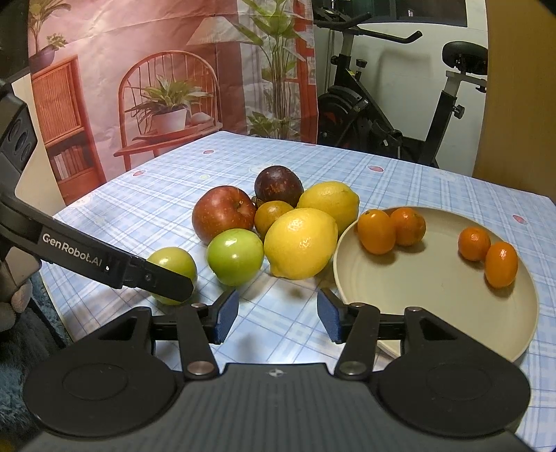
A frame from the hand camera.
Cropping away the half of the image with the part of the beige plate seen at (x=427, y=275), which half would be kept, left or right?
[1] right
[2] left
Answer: [2]
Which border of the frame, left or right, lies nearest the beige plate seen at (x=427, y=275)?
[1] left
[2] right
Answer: [2]
